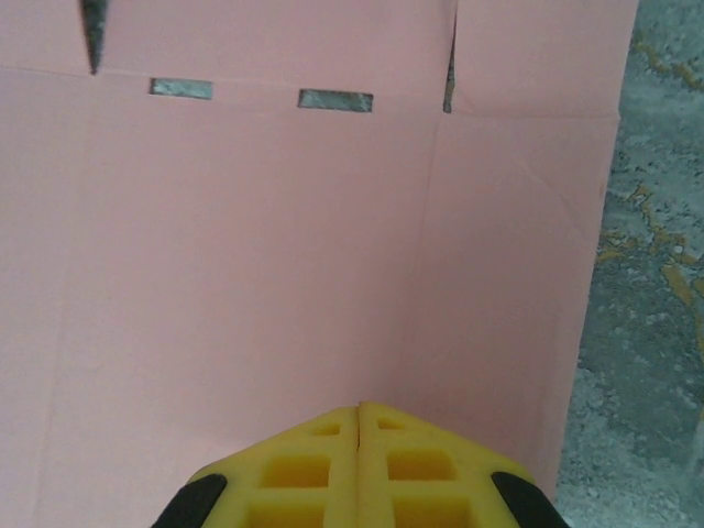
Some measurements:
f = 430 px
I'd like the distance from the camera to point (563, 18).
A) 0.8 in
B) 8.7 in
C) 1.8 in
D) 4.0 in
D

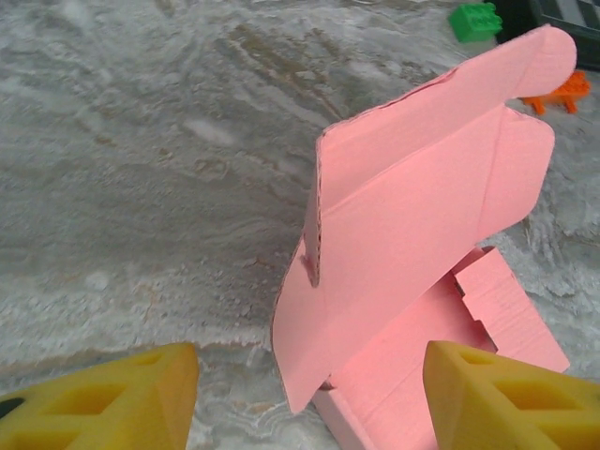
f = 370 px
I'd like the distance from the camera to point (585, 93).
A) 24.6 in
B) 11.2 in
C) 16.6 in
C

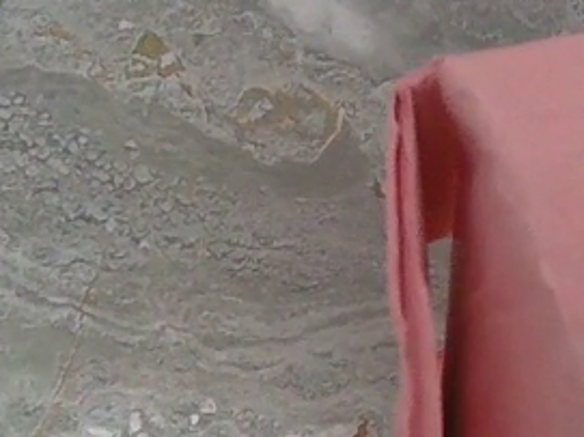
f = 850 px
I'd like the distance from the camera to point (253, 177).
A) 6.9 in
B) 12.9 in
A

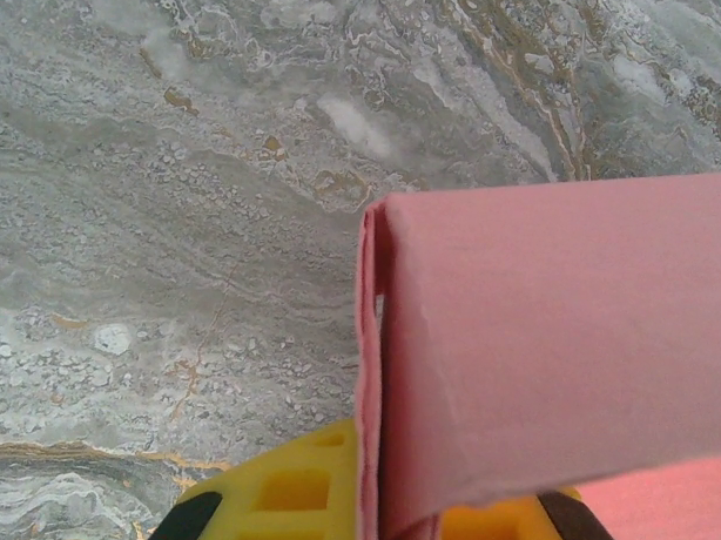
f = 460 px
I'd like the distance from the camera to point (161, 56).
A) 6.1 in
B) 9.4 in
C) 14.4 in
A

